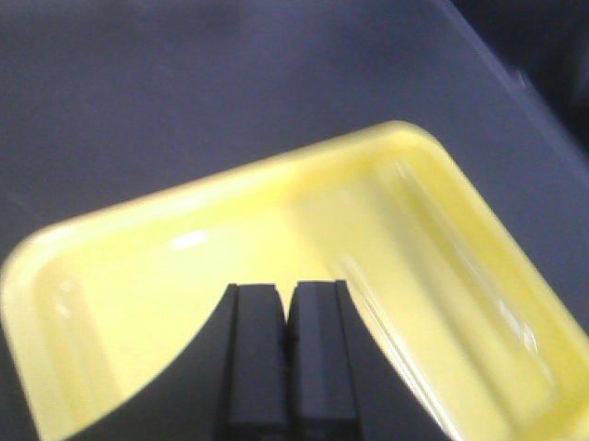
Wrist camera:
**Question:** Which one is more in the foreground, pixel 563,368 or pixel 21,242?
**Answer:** Pixel 21,242 is nearer the lens.

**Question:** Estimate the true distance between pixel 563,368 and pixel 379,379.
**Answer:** roughly 0.322m

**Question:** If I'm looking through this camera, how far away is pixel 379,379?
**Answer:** Depth: 0.080m.

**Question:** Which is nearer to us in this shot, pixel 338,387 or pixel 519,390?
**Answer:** The nearer one is pixel 338,387.

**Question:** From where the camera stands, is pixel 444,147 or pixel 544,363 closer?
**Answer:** Pixel 544,363 is nearer the lens.

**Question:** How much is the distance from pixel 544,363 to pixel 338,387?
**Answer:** Just about 0.327m.

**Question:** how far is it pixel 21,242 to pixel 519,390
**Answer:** About 0.345m, straight-line.

